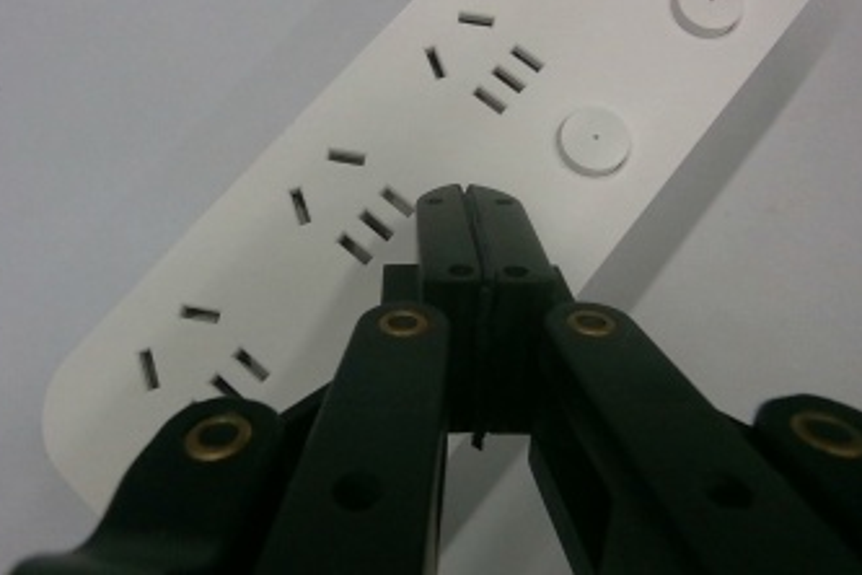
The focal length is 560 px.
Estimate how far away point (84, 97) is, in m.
0.15
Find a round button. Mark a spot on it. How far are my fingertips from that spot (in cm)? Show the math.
Where the fingertips would meet: pixel (452, 240), depth ≈ 10.8 cm
Round button: pixel (707, 3), depth ≈ 12.2 cm
Forward = object depth - fingertip depth = 12.2 - 10.8 = 1.4 cm
Right of the fingertips ≈ 5.6 cm
Down from the fingertips ≈ -5.2 cm
Distance = √(forward² + right² + down²) = √(1.4² + 5.6² + (-5.2)²) = 7.8 cm
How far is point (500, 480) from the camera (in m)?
0.13
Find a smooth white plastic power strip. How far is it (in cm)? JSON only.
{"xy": [539, 89], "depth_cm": 11.9}
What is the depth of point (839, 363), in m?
0.14
